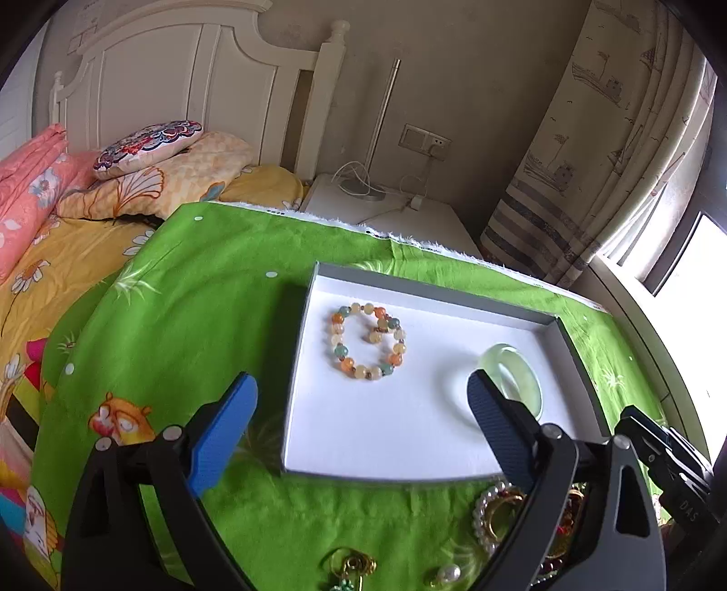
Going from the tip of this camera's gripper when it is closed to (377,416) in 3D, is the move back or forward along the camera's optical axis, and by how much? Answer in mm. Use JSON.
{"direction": "forward", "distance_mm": 46}

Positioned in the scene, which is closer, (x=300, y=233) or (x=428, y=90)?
(x=300, y=233)

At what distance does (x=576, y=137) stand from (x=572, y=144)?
0.102 ft

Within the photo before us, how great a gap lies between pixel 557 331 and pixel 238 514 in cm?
35.5

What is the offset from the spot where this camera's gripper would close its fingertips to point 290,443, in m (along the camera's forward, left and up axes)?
(0.018, 0.043, -0.052)

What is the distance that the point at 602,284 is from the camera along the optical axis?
48.5 cm

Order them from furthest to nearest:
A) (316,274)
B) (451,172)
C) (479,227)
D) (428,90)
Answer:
(479,227)
(451,172)
(428,90)
(316,274)

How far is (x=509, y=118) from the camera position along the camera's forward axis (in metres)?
0.753

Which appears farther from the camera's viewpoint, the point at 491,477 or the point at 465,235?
the point at 465,235

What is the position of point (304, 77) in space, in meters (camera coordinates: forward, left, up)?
(0.667, 0.184, 0.702)

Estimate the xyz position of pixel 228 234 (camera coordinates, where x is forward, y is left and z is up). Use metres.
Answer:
(0.281, 0.149, 0.072)

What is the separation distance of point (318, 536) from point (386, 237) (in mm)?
326

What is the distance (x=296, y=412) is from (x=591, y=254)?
26.62 inches

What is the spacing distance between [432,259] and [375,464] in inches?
9.95

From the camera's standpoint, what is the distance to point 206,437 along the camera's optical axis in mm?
67

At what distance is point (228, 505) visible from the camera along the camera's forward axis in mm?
109

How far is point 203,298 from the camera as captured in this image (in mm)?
209

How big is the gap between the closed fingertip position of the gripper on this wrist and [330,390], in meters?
0.062

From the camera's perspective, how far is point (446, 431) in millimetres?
179

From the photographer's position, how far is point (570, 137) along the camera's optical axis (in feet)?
1.697

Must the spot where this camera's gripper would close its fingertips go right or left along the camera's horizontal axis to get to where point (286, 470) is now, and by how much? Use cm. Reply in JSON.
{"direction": "left", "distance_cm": 3.5}

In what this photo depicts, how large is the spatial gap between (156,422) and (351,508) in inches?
5.13

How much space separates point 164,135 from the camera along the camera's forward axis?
1.694 ft

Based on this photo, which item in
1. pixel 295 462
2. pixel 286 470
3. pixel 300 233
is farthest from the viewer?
pixel 300 233

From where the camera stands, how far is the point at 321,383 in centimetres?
18.4

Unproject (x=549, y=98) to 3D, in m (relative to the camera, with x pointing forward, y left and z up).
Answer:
(0.662, -0.697, 0.751)
